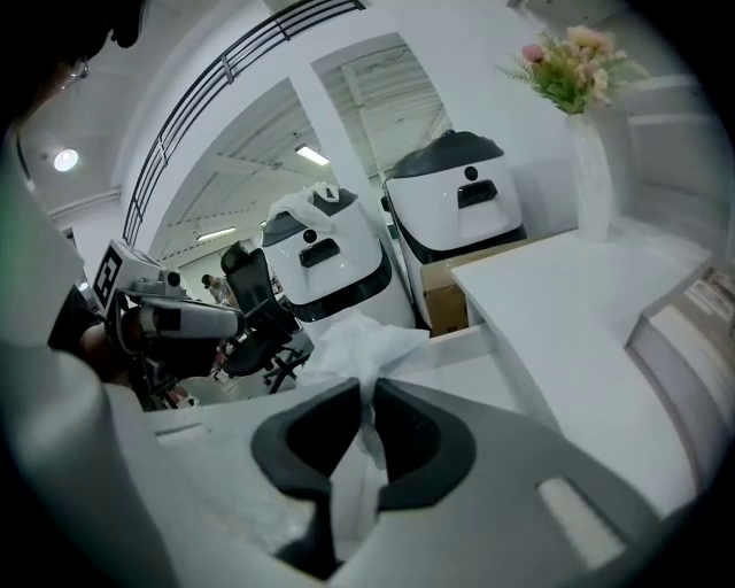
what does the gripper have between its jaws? a crumpled, thin white sheet, like tissue or plastic
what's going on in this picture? a gripper with black jaws is working near a white surface in a bright indoor space, with large white machines, an office chair and a vase of flowers around it.
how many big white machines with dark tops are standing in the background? there are two of them.
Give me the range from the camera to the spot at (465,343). 32.4 centimetres
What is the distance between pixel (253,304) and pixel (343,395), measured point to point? 144.7 centimetres
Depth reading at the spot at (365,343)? 11.3 centimetres
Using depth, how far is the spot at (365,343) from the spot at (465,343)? 30.2 centimetres
